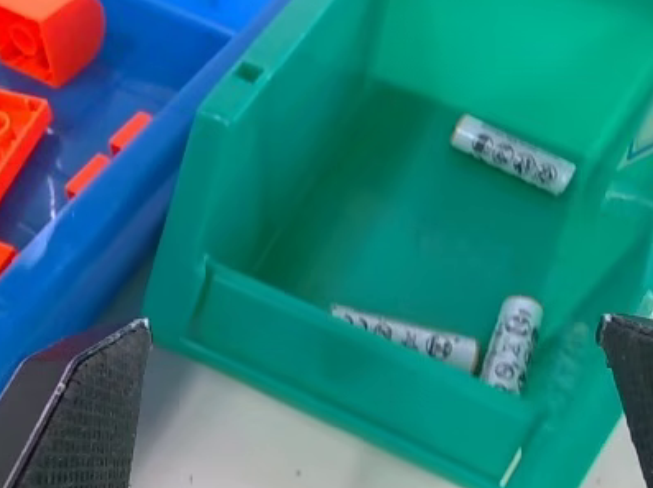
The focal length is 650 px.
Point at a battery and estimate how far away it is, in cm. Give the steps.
Location: (476, 138)
Opposite edges: (455, 128), (569, 182)
Apparent size = √((569 − 455)² + (182 − 128)²) = 126 px
True size ≈ 4.8 cm
Distance = focal length × true size ÷ apparent size = 650 × 4.8 ÷ 126 = 24.8 cm
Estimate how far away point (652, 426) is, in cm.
8.7
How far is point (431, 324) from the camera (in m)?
0.217
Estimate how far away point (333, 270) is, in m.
0.226
